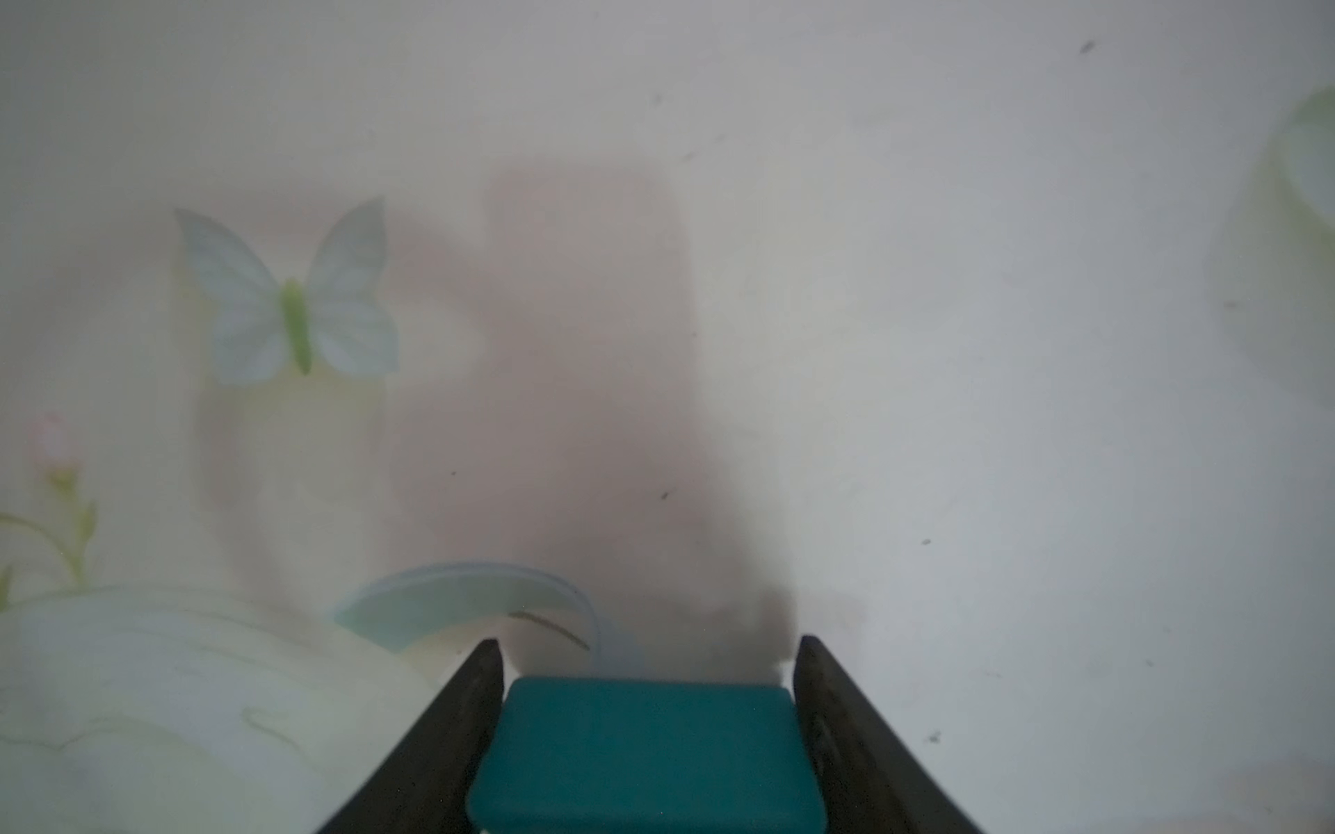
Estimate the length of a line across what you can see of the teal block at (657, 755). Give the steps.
True size ≈ 5.5 cm
Edges: (485, 755), (806, 755)
Size in the image = 806 − 485 = 321 px
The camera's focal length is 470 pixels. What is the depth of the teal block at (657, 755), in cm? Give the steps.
Distance from the camera = focal length × true size ÷ size in the image = 470 × 5.5 ÷ 321 = 8.1 cm
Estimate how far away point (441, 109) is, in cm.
8.5
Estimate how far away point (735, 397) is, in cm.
9.3
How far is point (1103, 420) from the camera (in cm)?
9.2
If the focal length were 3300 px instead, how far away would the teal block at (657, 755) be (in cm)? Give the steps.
Distance from the camera = focal length × true size ÷ size in the image = 3300 × 5.5 ÷ 321 = 56.5 cm
